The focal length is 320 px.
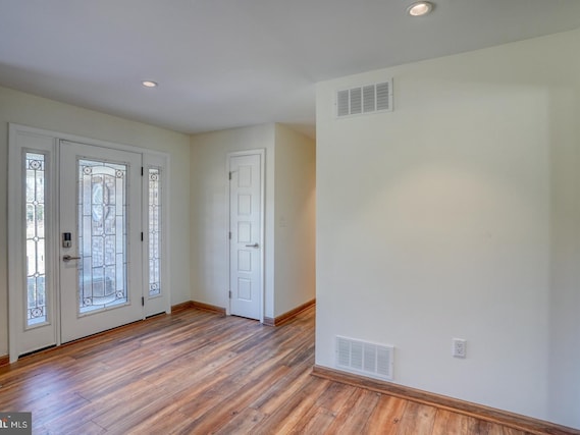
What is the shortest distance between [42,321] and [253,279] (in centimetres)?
225

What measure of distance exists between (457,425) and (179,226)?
390cm

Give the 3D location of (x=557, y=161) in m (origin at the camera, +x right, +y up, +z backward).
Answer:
(1.70, 0.36, -2.02)

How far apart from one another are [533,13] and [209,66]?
6.93 ft

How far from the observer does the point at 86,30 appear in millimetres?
1939

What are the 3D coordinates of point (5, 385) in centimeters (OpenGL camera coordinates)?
(-230, -136, -253)

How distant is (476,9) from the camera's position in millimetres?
1756

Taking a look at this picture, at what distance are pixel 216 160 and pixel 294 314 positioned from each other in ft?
7.94

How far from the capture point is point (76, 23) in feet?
6.15

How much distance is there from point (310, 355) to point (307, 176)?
2530mm

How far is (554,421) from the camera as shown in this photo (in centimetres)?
203

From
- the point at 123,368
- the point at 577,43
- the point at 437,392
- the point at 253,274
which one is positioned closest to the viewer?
the point at 577,43

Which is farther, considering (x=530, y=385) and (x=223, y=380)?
(x=223, y=380)

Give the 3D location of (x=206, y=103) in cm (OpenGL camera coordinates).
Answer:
(-87, 119, -327)

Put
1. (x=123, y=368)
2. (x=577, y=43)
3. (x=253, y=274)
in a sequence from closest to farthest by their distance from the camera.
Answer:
(x=577, y=43)
(x=123, y=368)
(x=253, y=274)

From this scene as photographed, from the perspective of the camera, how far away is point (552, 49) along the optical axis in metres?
2.03

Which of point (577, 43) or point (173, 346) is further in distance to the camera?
point (173, 346)

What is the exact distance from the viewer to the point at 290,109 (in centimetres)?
347

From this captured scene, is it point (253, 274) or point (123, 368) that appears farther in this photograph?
point (253, 274)

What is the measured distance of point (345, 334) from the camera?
2.70m

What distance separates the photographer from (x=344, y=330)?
2699 mm

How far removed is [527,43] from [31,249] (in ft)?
14.6

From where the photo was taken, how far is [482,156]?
7.24 ft
